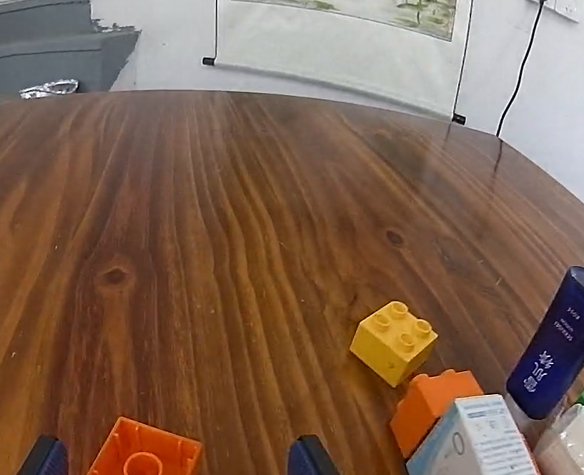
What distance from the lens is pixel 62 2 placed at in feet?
4.408

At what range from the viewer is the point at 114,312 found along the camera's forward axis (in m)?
0.207

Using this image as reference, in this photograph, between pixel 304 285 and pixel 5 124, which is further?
pixel 5 124

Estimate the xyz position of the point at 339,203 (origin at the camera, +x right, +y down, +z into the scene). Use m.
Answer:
(0.040, -0.028, 0.362)

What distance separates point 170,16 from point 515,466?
4.829 ft

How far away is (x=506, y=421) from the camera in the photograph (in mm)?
135

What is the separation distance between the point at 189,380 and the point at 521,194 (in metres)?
0.498

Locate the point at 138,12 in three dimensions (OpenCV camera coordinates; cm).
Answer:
(-45.4, -78.9, 129.6)

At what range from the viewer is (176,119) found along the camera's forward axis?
503 mm

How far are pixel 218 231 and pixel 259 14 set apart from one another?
114.3cm

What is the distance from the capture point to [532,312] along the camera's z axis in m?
0.286

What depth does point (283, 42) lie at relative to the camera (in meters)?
1.239

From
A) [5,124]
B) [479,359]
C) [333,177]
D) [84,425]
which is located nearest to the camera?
[84,425]

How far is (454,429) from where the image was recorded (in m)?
0.136

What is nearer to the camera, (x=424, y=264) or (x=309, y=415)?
(x=309, y=415)

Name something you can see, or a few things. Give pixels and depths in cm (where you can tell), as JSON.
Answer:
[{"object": "wooden table", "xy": [154, 254], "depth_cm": 25.6}, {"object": "yellow block", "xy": [393, 341], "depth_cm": 20.0}, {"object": "dark blue bottle", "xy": [561, 354]}, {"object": "white gauze roll", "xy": [579, 470]}]

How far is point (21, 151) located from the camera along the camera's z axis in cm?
38.3

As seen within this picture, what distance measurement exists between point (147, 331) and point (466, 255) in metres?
0.251
